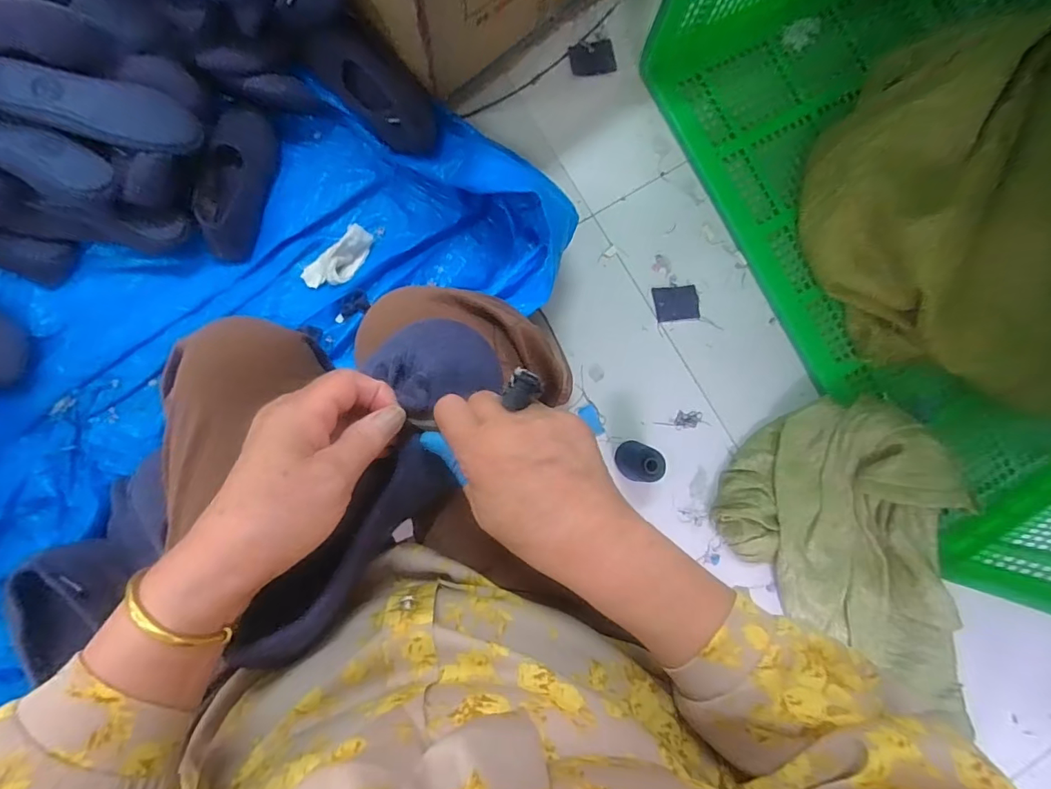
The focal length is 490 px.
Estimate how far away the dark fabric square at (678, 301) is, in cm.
86.8
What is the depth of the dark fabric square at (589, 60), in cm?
88.4
